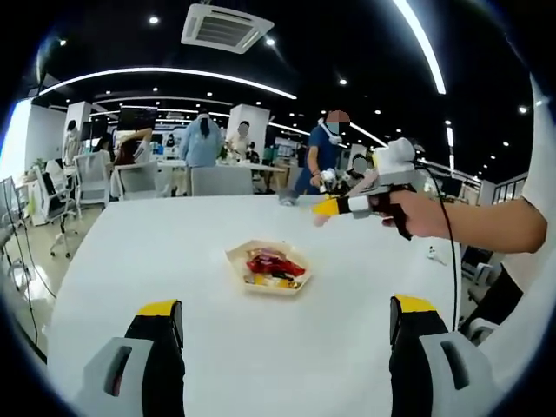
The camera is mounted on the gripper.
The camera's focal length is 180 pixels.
### Straight-line distance, the surface at (377, 257) to the surface at (363, 134)?
About 5964 mm.

### How far into the scene is the surface at (152, 228), counting from the camera?
About 521 mm.

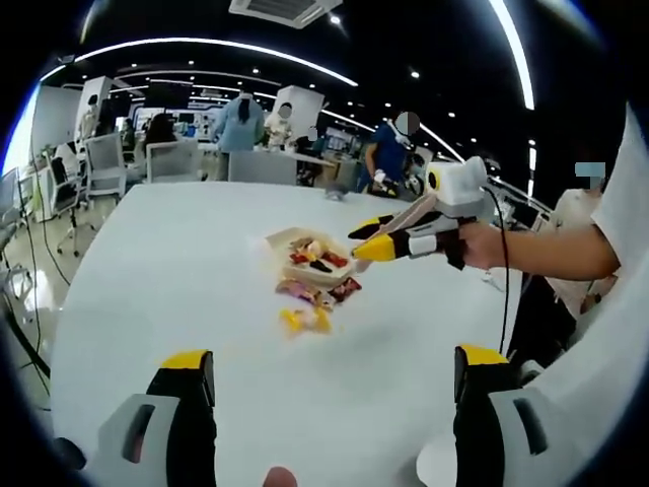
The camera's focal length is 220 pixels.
### Straight-line distance, the surface at (242, 190) to the surface at (313, 106)?
About 5466 mm.

### How far into the scene is the surface at (242, 190), counting from the camera?
About 862 mm.

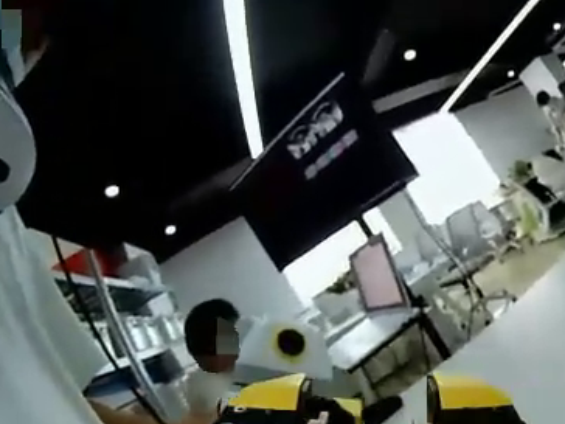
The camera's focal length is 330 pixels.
### Straight-line distance, the surface at (264, 36) to the surface at (137, 326)?
About 2556 mm.

### How far into the scene is the surface at (137, 326), counting from the camera?
About 2121 mm.

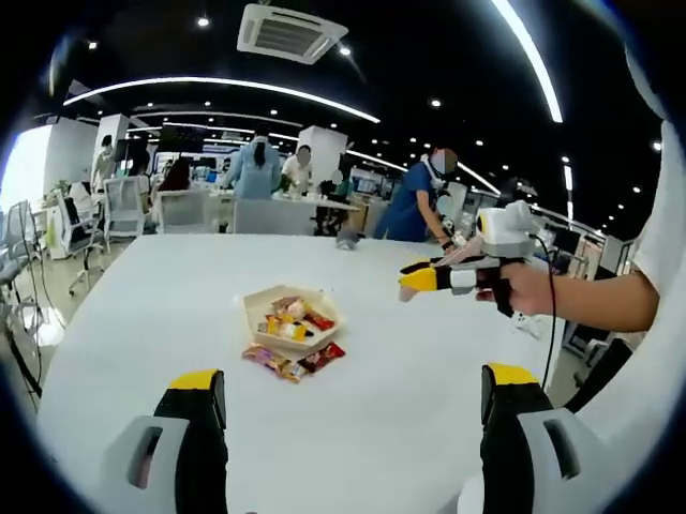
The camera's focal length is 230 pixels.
### Straight-line distance, the surface at (236, 116) to the surface at (510, 410)?
About 6468 mm.

### How far into the scene is the surface at (343, 72), counting from the camera?
About 2659 mm.

